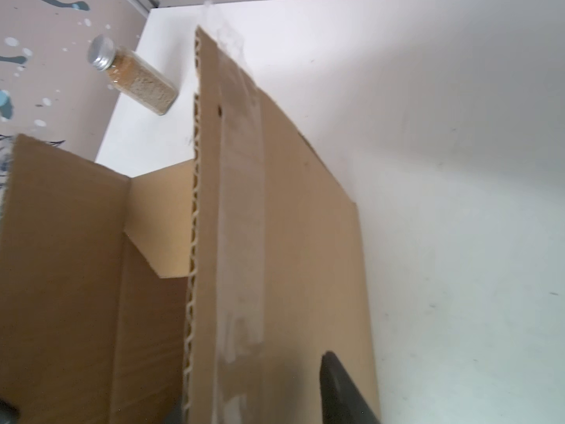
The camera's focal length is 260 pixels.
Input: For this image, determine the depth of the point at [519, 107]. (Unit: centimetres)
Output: 23.6 centimeters
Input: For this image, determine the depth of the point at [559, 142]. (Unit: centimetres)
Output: 22.0 centimeters
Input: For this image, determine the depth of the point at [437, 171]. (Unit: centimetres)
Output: 25.3 centimeters
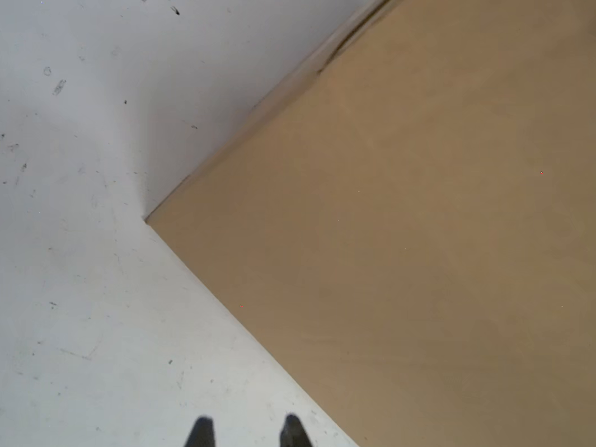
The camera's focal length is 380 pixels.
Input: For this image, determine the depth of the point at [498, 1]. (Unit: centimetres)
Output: 8.4 centimeters
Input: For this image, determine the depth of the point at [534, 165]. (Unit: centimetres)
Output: 10.1 centimeters
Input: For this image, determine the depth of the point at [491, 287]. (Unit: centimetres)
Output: 13.1 centimeters
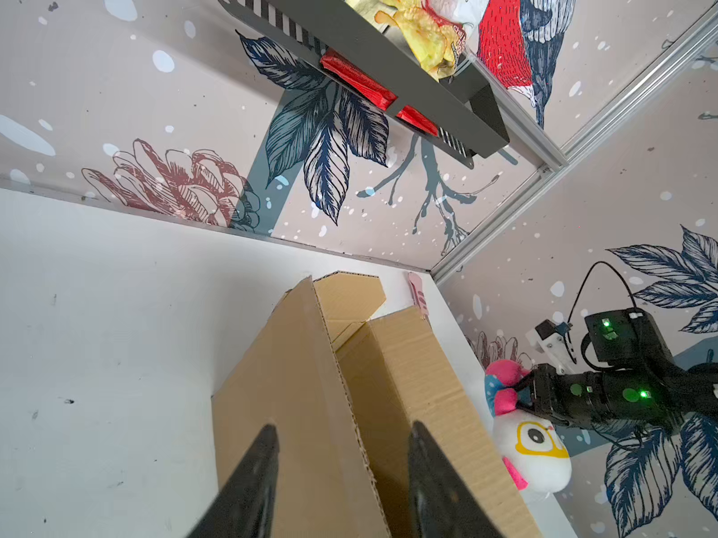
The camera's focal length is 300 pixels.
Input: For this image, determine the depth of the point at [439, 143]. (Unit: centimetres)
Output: 41.1 centimeters
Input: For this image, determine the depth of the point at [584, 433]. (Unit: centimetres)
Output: 68.3 centimeters
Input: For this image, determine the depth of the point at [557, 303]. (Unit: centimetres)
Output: 74.4 centimeters
